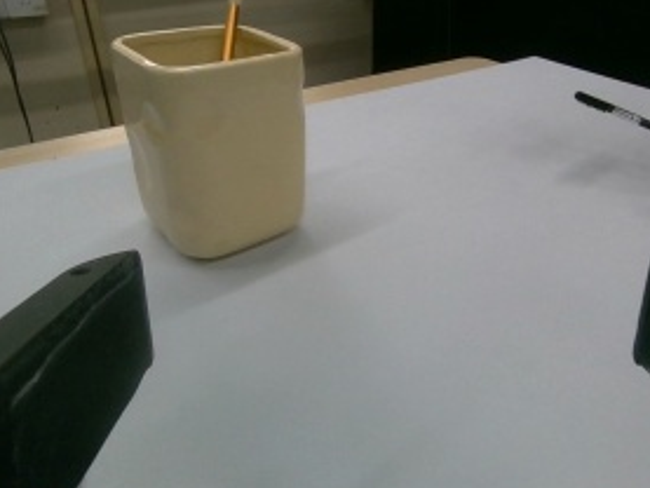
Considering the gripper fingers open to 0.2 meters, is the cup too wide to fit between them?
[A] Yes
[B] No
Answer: B
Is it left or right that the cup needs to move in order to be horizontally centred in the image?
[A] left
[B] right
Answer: B
